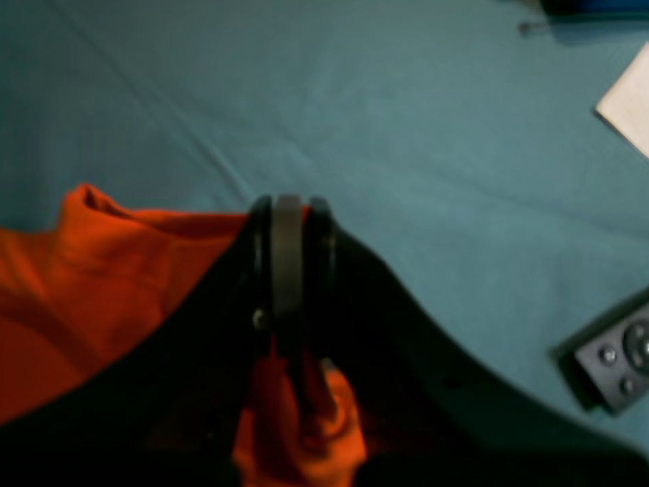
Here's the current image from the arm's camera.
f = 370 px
In this image, the depth of the point at (359, 52) is roughly 0.240 metres.
The actual distance between the remote located at (643, 348) and the point at (341, 189) is close to 0.187 metres.
In the real scene, the point at (19, 96) and the point at (359, 52) are separated by 0.210 metres, point to point.
distance from the point at (521, 318) to the point at (612, 322) is roughly 0.051 metres
The camera is separated from the remote located at (643, 348) by 0.212 metres.
